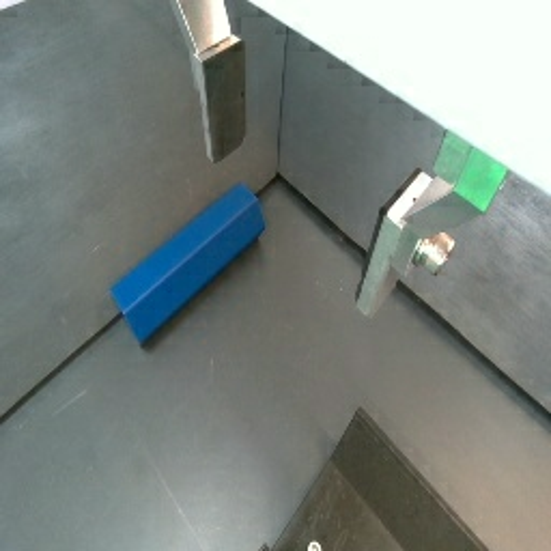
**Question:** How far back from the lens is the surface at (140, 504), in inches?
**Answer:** 10.0 in.

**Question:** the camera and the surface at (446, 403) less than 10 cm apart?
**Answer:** No.

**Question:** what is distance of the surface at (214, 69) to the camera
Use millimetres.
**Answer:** 151 mm.

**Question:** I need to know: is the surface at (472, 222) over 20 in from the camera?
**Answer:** No.

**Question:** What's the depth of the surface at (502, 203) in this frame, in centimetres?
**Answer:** 29.3 cm.

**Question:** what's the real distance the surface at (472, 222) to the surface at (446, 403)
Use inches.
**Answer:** 4.9 in.

